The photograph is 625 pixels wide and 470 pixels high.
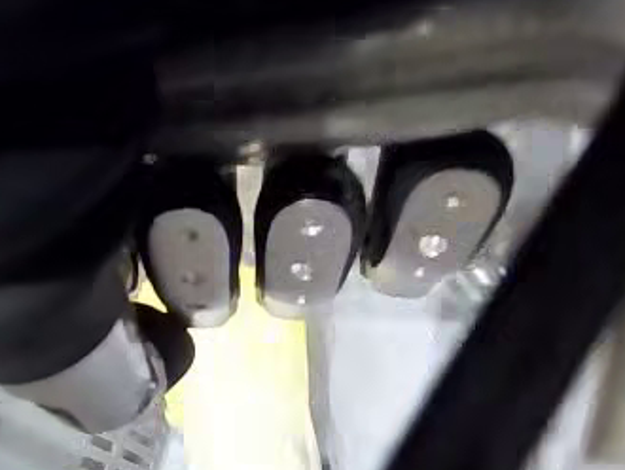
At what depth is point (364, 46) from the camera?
7.1cm

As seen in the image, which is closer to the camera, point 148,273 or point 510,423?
point 510,423

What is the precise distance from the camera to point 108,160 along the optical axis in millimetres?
61

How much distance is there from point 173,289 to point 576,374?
62mm

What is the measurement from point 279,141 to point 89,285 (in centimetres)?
3.1

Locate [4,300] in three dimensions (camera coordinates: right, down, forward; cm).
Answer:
(-3.5, 0.7, 6.1)

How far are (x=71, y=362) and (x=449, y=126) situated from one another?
0.060 meters

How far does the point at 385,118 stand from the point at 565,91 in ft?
0.068

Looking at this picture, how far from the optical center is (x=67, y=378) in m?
0.079

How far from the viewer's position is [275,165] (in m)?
0.092

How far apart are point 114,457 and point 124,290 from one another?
0.227m

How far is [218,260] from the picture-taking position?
0.094 metres

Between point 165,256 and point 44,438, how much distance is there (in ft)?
0.619

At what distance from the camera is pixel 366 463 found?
288 mm

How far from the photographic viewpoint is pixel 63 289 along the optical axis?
0.065 metres

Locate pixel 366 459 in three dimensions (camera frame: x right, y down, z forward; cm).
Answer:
(2.8, 11.5, 29.0)

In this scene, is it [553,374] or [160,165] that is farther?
[160,165]

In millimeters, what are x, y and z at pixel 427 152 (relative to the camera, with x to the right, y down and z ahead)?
(15, -11, 88)

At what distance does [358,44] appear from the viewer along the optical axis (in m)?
0.071

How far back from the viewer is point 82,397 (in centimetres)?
8.6

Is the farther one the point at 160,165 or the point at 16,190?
the point at 160,165
